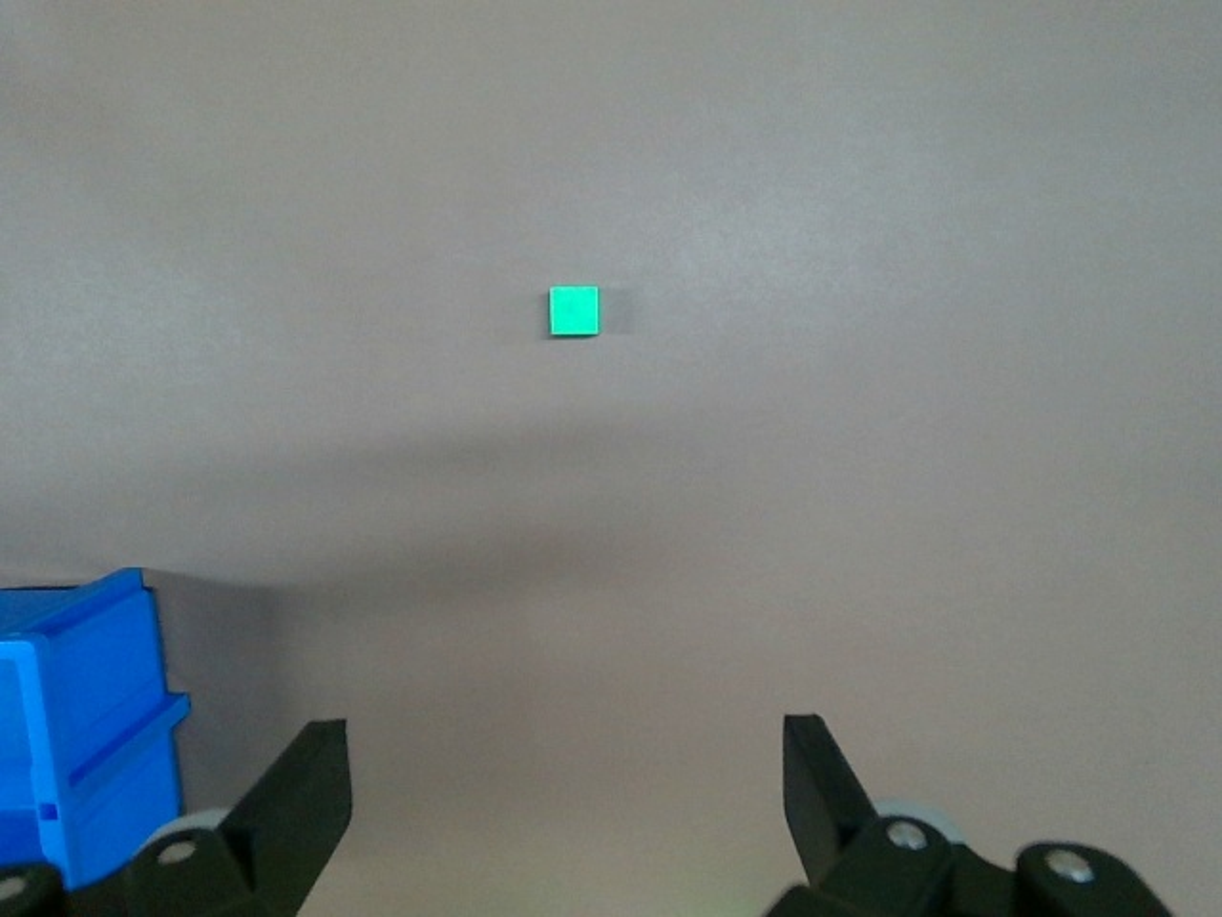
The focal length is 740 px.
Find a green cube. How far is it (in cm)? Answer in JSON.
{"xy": [575, 304], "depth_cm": 55.4}
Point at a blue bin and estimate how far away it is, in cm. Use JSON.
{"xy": [90, 717], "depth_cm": 55.1}
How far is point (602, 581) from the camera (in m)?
0.620
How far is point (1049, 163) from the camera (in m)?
0.547
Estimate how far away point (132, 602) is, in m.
0.607
